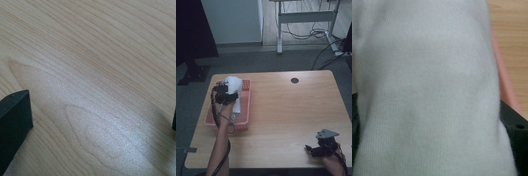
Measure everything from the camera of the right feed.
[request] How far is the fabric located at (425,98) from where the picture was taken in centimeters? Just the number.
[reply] 5.7
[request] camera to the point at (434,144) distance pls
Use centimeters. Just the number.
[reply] 5.2
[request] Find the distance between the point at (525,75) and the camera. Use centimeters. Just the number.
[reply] 30.8
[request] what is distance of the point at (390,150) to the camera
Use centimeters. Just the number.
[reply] 5.4
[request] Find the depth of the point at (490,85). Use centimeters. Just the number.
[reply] 6.5
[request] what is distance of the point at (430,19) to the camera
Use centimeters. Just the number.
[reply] 6.8
